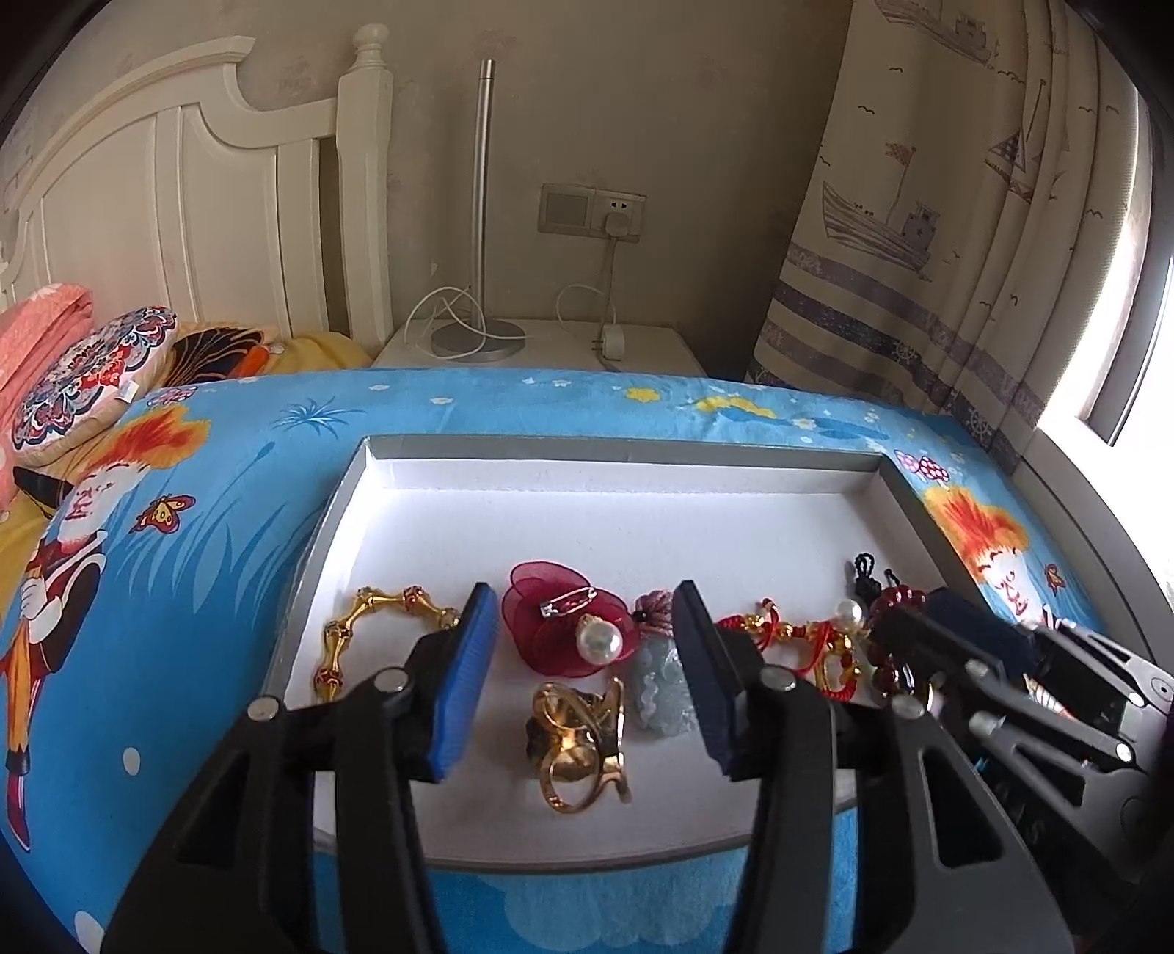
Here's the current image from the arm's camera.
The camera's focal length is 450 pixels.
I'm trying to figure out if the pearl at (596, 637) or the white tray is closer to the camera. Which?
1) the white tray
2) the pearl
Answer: 2)
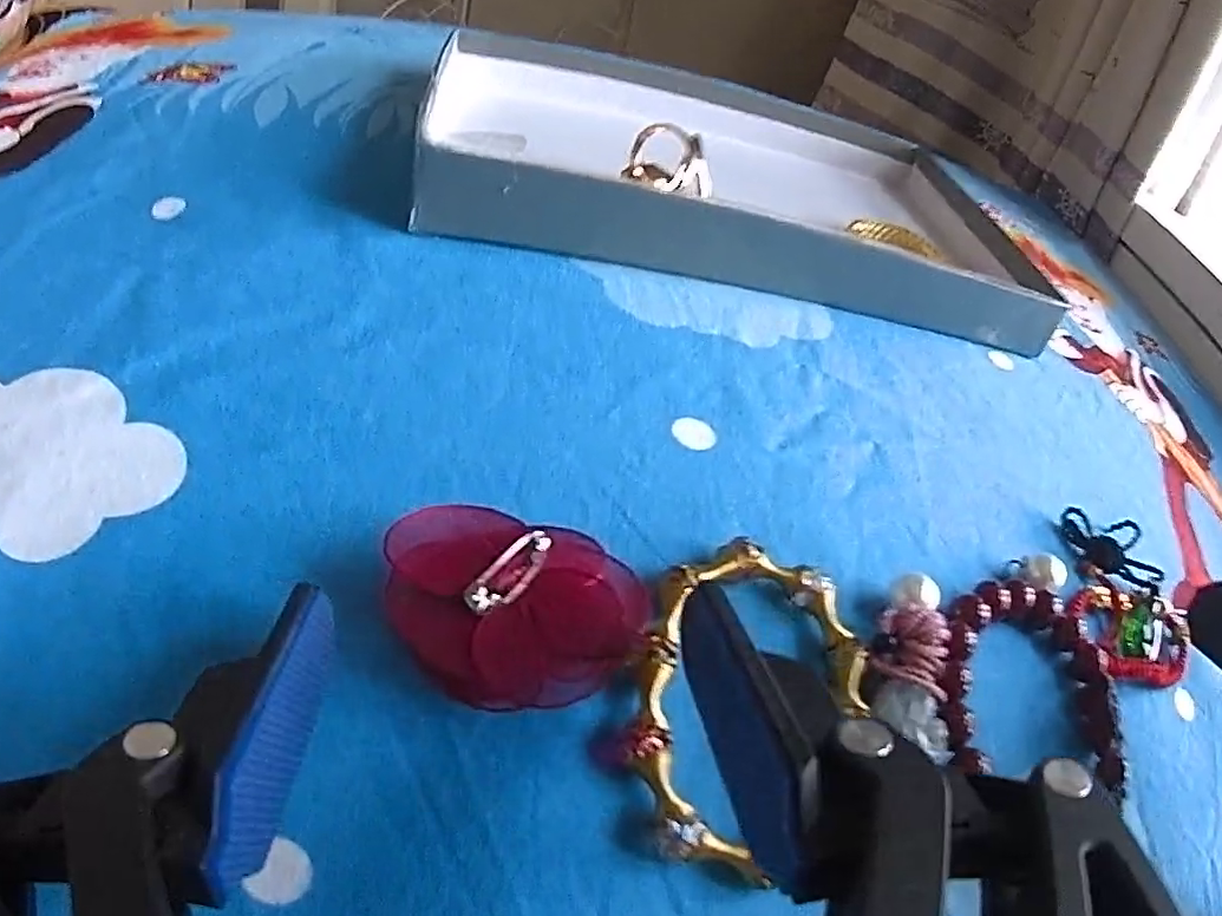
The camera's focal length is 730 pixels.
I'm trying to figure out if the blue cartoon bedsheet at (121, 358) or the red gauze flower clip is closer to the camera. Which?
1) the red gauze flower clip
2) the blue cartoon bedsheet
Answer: 1)
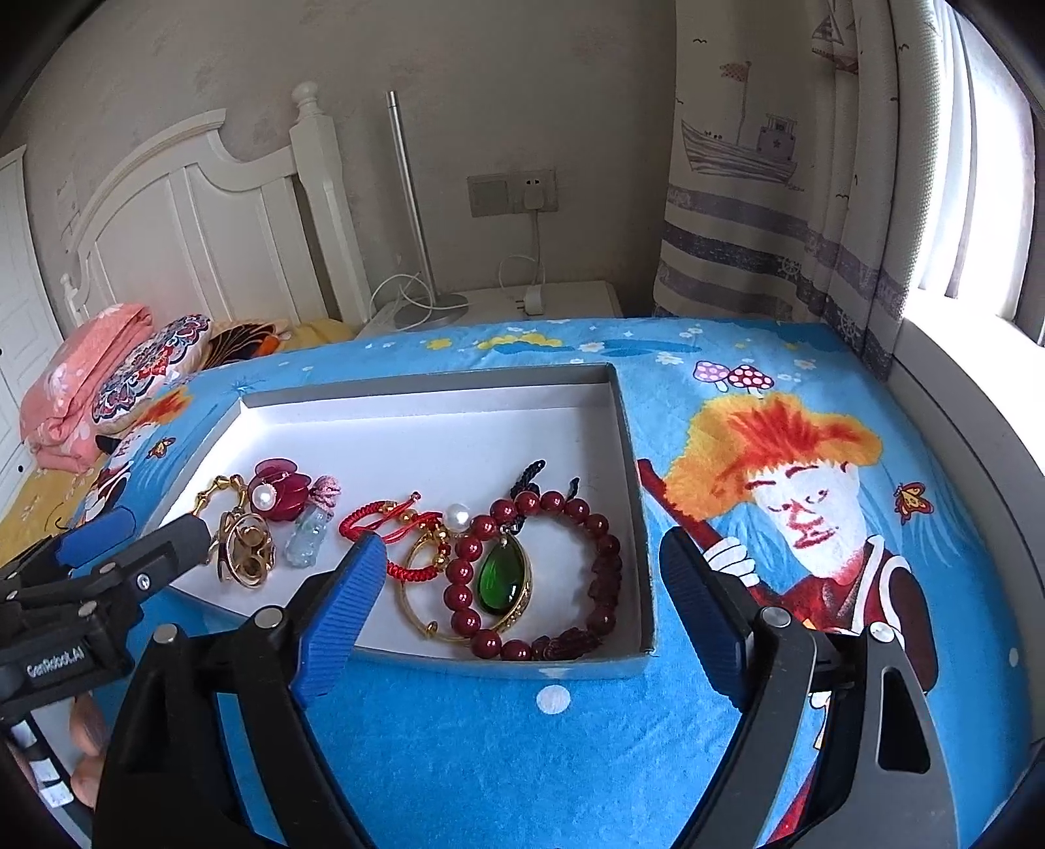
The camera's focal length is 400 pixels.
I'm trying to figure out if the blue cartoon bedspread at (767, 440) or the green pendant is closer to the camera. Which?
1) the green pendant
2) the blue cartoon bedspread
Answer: 1)
